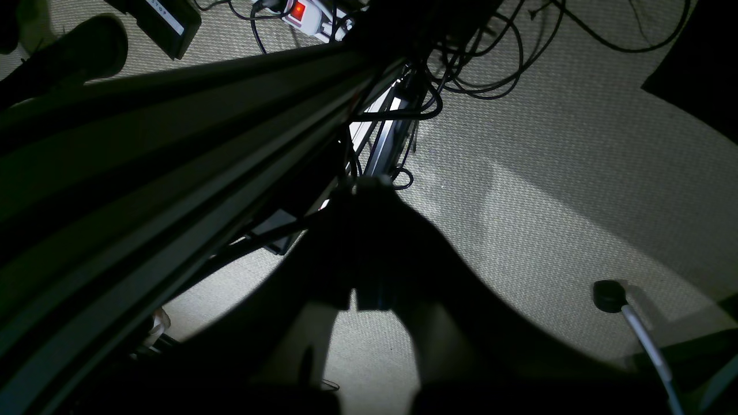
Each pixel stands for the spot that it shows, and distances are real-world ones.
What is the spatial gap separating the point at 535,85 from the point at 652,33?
0.512ft

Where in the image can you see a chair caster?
(608, 294)

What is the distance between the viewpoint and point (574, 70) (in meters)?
0.467

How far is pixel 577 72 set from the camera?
1.536ft

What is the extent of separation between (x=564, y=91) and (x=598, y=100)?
0.054 metres

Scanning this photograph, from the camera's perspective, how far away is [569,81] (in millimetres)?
476

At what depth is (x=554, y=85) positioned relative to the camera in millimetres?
483

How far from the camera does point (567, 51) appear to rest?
45.7 centimetres

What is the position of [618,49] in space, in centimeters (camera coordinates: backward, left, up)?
(-44.7, -35.7, 22.6)

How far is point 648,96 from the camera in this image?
1.527 ft

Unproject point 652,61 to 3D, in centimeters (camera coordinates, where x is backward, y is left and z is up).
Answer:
(-44.3, -40.3, 20.9)

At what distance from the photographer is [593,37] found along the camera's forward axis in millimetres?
444

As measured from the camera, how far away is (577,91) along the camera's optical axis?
0.481m
